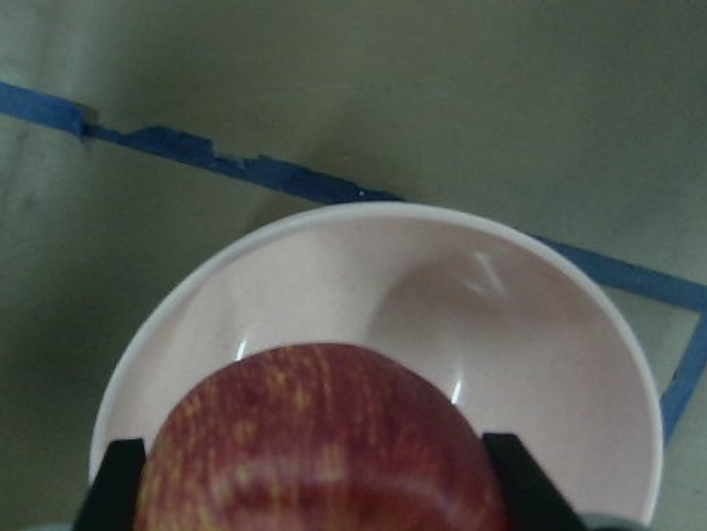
What depth would a depth sensor at the camera report for the apple at (313,461) in inches?
Answer:
4.6
Need the vertical delta between the gripper's pointing axis and the apple at (313,461) in tool coordinates. In inches, please.
Answer:
up 0.8
